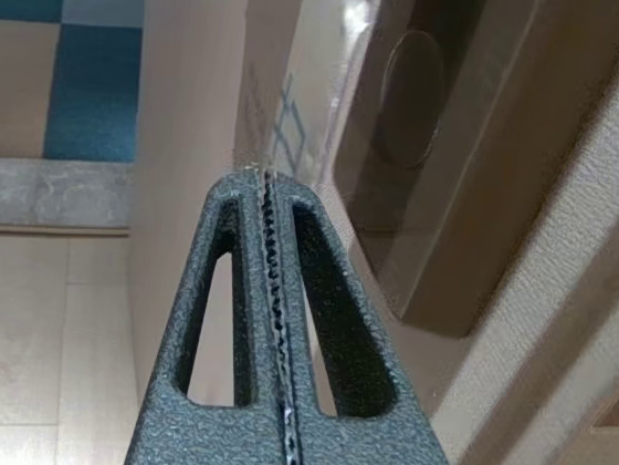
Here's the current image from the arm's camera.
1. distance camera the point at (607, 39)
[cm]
Around 14.7 centimetres.
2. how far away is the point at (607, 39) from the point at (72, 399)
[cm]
Around 110.6 centimetres.
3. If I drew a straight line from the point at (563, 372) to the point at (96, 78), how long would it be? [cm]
Around 185.3 centimetres.
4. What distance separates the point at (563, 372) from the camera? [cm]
Around 18.3 centimetres.
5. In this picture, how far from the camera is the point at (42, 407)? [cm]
Around 109.3 centimetres.
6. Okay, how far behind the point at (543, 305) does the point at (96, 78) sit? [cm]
Around 168.6 centimetres.
